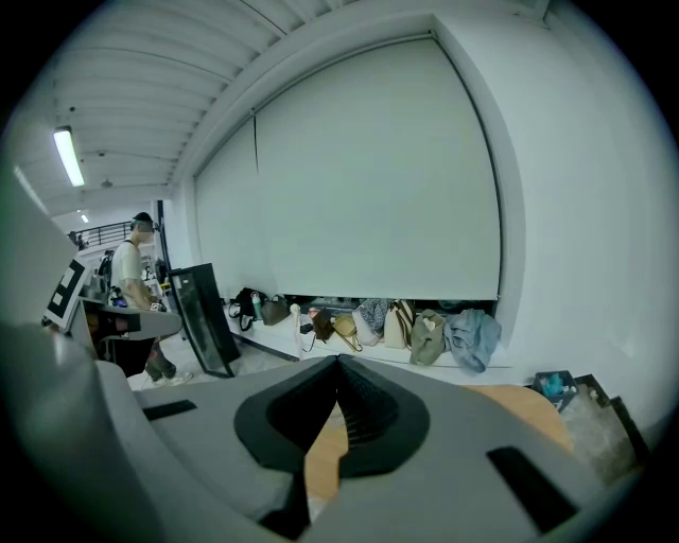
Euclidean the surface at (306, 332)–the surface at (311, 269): 493mm
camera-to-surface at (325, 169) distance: 1012mm
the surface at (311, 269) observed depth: 1250mm
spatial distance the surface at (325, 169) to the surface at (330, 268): 721mm
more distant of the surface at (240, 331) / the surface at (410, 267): the surface at (240, 331)
